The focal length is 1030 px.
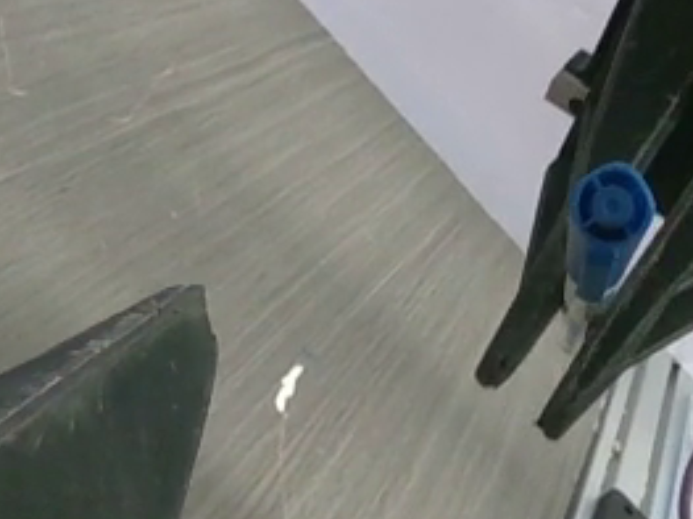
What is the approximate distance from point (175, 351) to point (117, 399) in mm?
19

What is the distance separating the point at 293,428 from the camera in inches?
17.45

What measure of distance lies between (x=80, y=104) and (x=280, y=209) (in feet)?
0.36

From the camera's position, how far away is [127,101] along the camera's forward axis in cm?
50.3

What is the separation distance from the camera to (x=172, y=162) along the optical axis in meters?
0.50

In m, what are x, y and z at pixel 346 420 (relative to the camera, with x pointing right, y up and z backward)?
(0.002, -0.070, -0.468)

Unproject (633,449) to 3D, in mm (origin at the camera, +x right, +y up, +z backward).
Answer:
(177, -118, -627)

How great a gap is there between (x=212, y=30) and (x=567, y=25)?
0.805ft

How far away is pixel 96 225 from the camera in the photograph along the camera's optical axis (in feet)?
1.45

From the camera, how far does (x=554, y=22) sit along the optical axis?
69.0cm

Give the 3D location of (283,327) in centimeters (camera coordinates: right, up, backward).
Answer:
(-2.6, -3.0, -47.7)

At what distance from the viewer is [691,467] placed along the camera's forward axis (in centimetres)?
64.3

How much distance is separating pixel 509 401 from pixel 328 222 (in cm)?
14.0

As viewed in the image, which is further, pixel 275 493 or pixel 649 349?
pixel 275 493

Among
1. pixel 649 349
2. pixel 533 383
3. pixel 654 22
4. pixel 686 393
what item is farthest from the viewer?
pixel 686 393

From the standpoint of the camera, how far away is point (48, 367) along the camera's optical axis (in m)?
0.12

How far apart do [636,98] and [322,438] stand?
0.27 m

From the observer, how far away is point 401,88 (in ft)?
2.35

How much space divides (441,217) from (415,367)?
14.3 centimetres

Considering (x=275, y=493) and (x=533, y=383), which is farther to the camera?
(x=533, y=383)

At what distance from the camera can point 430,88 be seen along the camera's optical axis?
29.20 inches

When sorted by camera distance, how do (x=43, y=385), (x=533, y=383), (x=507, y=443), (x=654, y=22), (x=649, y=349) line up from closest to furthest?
(x=43, y=385)
(x=654, y=22)
(x=649, y=349)
(x=507, y=443)
(x=533, y=383)

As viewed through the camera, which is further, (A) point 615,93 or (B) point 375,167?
(B) point 375,167
